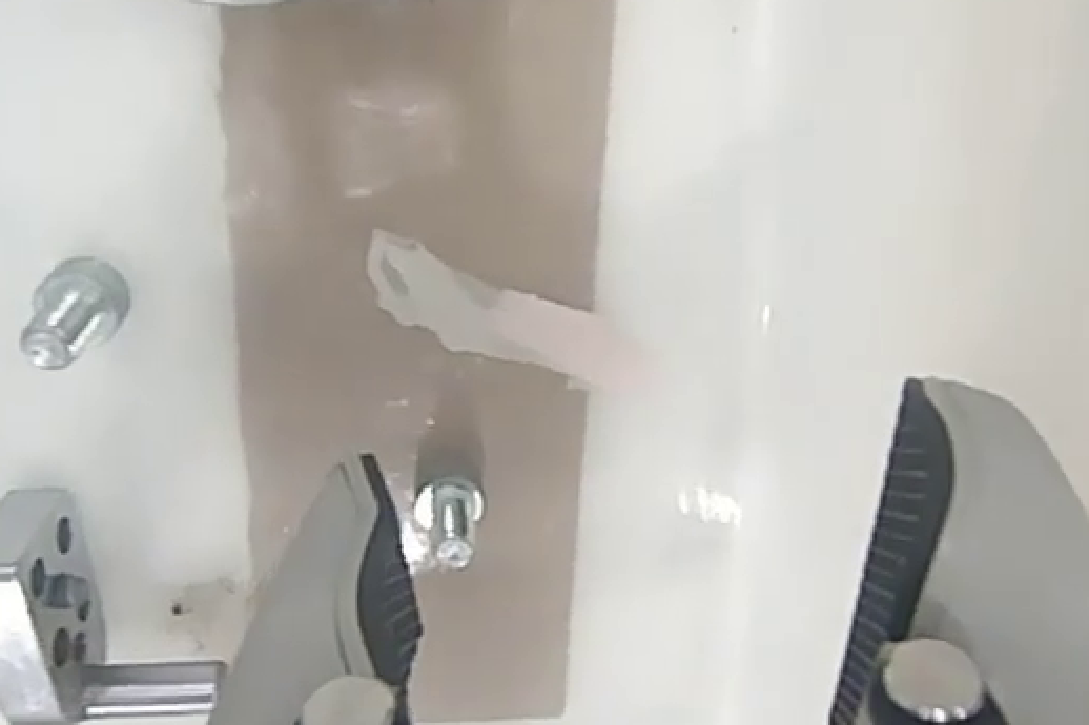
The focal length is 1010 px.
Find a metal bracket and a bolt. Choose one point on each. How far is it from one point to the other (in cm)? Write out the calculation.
Metal bracket: pixel (22, 587), depth: about 15.4 cm
Bolt: pixel (78, 301), depth: about 15.2 cm
Gap in the image plane: about 4.6 cm
Depth gap = 15.4 - 15.2 = 0.2 cm
Straight-line distance = sqrt(gap in the image plane^2 + depth gap^2) = sqrt(4.6^2 + 0.2^2) = 4.6 cm
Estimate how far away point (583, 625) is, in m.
0.213
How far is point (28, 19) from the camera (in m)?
0.137
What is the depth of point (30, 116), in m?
0.143
